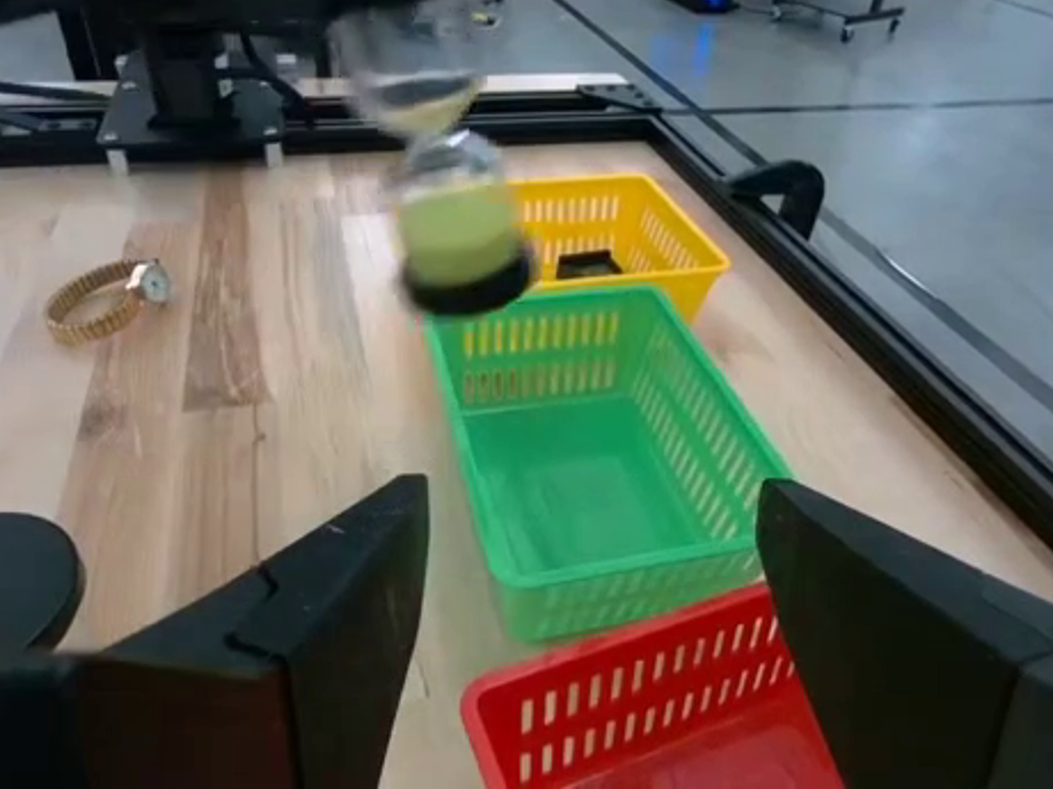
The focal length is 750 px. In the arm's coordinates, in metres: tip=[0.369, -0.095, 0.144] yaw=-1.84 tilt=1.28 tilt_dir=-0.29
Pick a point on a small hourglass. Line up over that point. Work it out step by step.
Small hourglass: at (445, 184)
Spot straight below the gripper: below the picture
Error right in the picture ≈ -0.034 m
Error up in the picture ≈ 0.133 m
Picture right, in the arm's axes = (cos(yaw), sin(yaw)) = (cos(-1.84), sin(-1.84)) = (-0.266, -0.964)
Picture up, in the arm's axes = (-sin(yaw), cos(yaw)) = (0.964, -0.266)
Move = error right × picture right + error up × picture up = -0.034 × (-0.266, -0.964) + 0.133 × (0.964, -0.266) = (0.137, -0.003) m
Target = tip + move = (0.369, -0.095) + (0.137, -0.003) = (0.506, -0.098) m
Distance to move = √(0.137² + (-0.003)²) = 0.137 m
Lined up before moving (within 0.02 m)? 0.137 ≥ 0.02, so no
